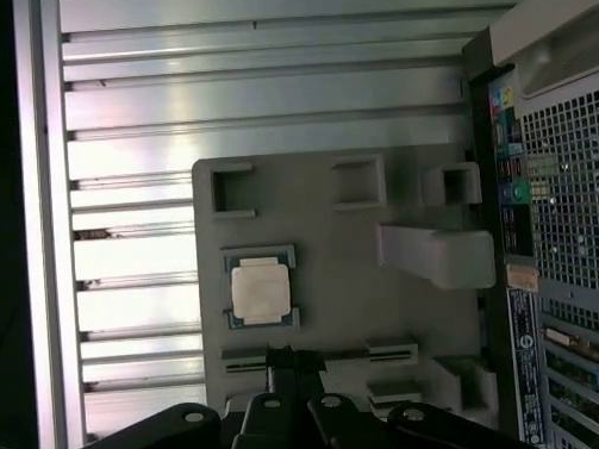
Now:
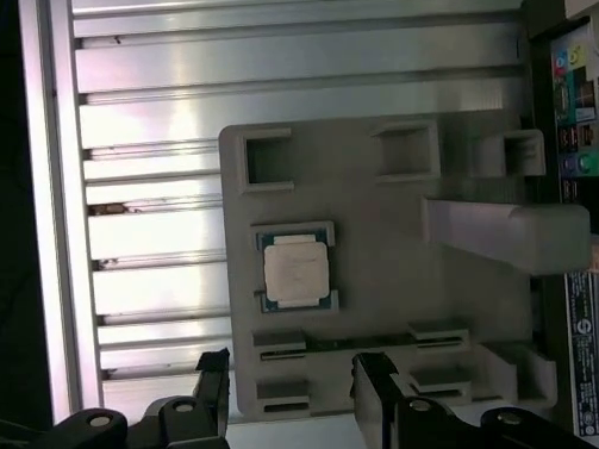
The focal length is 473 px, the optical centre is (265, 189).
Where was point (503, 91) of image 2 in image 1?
[449, 126]
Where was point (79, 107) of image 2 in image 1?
[67, 143]
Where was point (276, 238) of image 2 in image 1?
[242, 261]
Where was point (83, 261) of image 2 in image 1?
[69, 282]
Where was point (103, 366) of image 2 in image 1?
[85, 379]
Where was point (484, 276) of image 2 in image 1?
[434, 296]
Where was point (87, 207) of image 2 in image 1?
[73, 233]
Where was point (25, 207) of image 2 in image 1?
[23, 233]
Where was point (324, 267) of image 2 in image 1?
[286, 287]
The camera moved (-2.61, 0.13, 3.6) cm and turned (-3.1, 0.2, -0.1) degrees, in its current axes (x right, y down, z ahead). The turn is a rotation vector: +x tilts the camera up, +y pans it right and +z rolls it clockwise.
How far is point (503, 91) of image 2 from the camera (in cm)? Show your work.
Same point in image 1: (449, 126)
Lens distortion: small
With the camera's turn undone = (449, 126) rotated by (3.1, -0.2, 0.1) degrees = (449, 100)
Shift in x = 449 - 503 = -54 px
Pixels from centre = 449 - 265 = 184 px
Depth = (focal length * move right - pixels from centre * move ahead) / shift = (473 * (-2.61) - 184 * 3.6) / (-54) = (-1234.53 - 662.4) / (-54) = -1896.93 / (-54) = 35.1 cm
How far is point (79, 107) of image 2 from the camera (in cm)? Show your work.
Same point in image 1: (67, 143)
Lens distortion: small
With the camera's turn undone = (67, 143) rotated by (3.1, -0.2, 0.1) degrees = (64, 117)
Shift in x = 64 - 79 = -15 px
Pixels from centre = 64 - 265 = -201 px
Depth = (focal length * move right - pixels from centre * move ahead) / shift = (473 * (-2.61) - (-201) * 3.6) / (-15) = (-1234.53 - (-723.6)) / (-15) = -510.93 / (-15) = 34.1 cm
